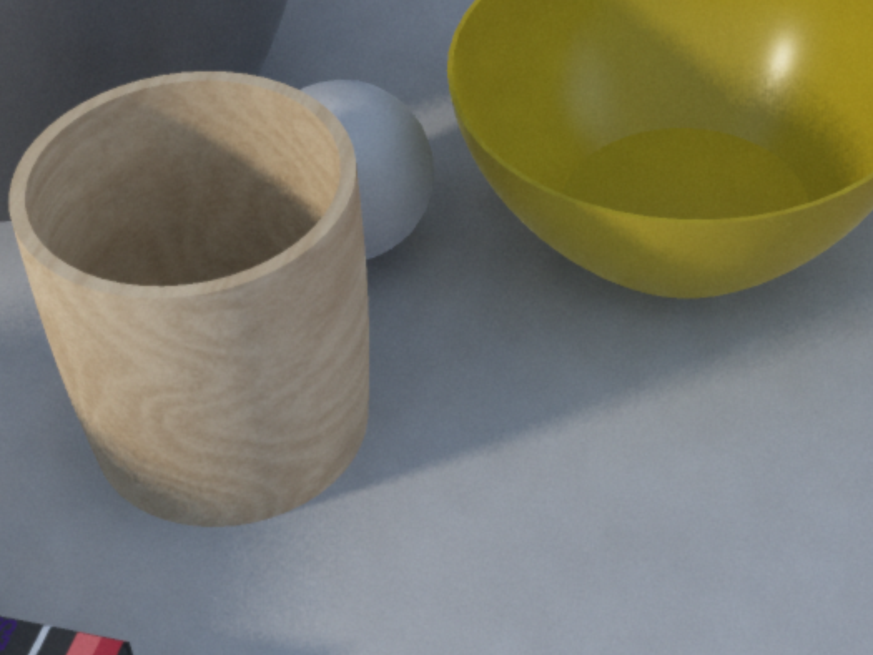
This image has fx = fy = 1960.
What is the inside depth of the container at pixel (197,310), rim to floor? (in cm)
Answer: 6.5 centimeters
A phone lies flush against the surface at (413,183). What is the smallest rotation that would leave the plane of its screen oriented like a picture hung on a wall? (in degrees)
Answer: 14°
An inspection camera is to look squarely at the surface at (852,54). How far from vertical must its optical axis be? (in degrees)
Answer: 64°
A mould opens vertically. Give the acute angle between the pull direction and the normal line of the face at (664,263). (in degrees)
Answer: 68°
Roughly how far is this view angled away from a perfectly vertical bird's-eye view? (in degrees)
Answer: 45°
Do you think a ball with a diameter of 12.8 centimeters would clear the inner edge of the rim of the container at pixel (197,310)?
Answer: no
